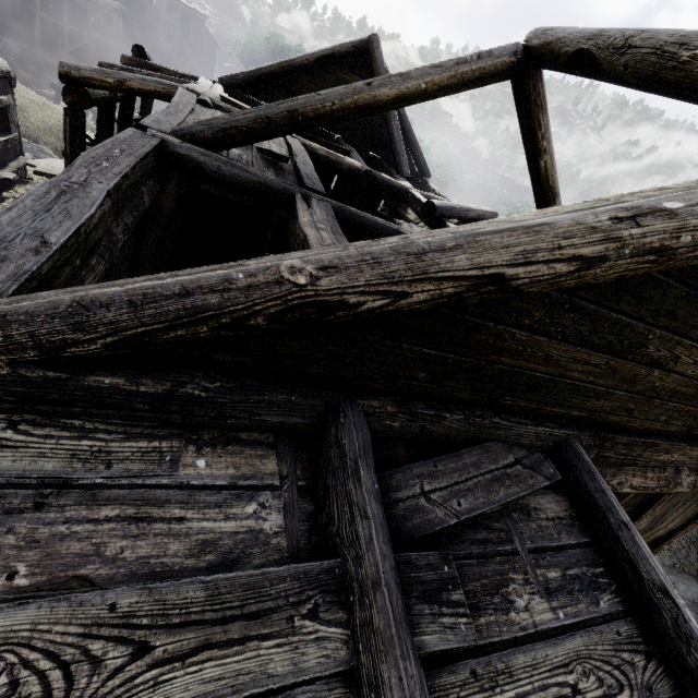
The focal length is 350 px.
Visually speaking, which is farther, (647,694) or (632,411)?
(632,411)

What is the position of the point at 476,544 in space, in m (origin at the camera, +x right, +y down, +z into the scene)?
(0.81, 1.24, 2.22)

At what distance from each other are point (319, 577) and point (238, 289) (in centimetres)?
137

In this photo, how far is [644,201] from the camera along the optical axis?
166cm

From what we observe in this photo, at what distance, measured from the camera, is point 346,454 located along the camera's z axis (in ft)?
6.60

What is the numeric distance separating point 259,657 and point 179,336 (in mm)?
1354

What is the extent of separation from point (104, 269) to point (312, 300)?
2.50 m

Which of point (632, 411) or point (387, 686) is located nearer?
point (387, 686)

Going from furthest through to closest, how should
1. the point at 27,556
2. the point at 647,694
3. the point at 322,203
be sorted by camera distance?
the point at 322,203
the point at 647,694
the point at 27,556

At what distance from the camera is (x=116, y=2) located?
36625mm

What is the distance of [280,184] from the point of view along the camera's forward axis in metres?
5.38

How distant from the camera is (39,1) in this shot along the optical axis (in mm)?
30125

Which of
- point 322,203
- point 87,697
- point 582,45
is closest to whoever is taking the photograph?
point 87,697

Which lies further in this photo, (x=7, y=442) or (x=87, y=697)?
(x=7, y=442)

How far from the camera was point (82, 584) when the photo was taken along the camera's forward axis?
136cm

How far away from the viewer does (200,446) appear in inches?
74.2

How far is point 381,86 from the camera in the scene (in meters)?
4.96

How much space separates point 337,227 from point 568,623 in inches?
182

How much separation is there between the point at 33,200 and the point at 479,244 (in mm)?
2977

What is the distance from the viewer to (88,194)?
109 inches

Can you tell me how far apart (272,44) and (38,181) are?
167ft

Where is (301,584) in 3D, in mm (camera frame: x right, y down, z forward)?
(-214, 1059, 1573)

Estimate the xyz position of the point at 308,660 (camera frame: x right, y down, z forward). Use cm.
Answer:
(-17, 126, 142)
